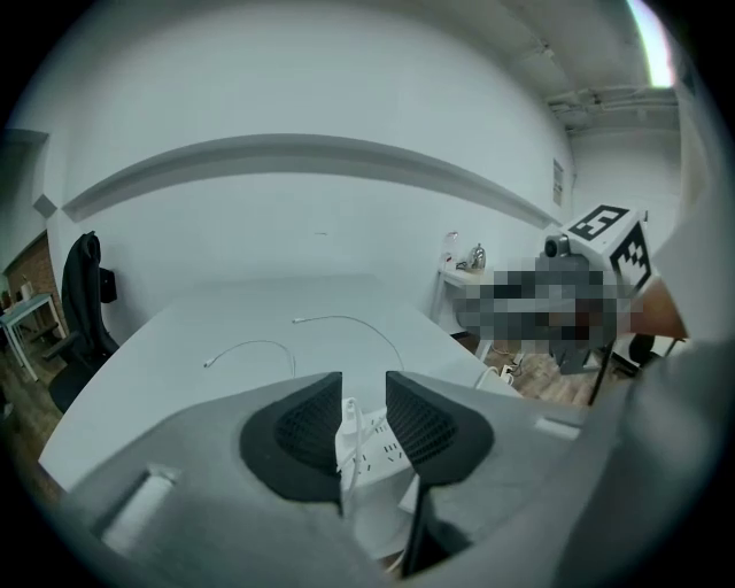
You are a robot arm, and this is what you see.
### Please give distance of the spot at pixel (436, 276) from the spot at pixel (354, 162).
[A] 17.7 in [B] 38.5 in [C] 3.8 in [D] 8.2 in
[B] 38.5 in

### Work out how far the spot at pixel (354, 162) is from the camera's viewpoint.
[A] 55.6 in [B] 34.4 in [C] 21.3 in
[B] 34.4 in

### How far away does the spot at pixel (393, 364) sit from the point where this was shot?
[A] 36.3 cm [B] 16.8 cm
[A] 36.3 cm

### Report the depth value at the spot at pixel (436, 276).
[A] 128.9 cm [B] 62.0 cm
[A] 128.9 cm

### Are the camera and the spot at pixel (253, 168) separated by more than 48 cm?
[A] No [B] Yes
[B] Yes

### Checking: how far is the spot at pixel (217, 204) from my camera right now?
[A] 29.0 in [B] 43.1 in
[A] 29.0 in

